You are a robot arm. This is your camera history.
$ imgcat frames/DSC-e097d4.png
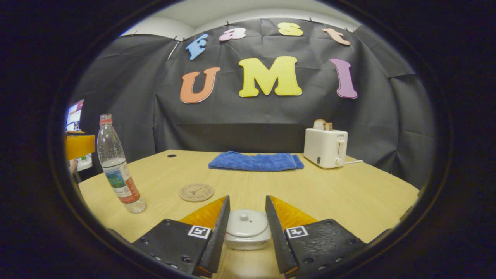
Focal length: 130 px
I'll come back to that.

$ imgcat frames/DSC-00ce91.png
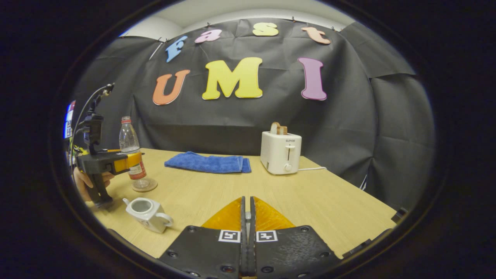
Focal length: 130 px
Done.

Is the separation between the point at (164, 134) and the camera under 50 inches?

yes

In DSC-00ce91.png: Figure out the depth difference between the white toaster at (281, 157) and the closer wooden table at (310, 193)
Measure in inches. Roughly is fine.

5 inches

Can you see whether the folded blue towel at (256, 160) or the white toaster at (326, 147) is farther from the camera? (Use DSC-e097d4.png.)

the folded blue towel

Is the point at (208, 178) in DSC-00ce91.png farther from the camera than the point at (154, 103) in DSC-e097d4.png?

no

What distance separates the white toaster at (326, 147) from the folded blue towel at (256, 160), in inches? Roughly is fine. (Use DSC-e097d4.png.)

11 inches

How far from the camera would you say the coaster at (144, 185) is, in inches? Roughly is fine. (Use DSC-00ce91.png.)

11 inches

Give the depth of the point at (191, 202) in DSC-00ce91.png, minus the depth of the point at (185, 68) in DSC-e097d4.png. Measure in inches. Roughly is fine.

-18 inches

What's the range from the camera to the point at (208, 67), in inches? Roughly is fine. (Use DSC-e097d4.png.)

28 inches

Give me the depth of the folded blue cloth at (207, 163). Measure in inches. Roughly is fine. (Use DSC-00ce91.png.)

21 inches

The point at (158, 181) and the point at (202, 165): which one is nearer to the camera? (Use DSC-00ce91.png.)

the point at (158, 181)

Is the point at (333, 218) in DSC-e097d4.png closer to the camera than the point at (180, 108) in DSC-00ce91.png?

yes

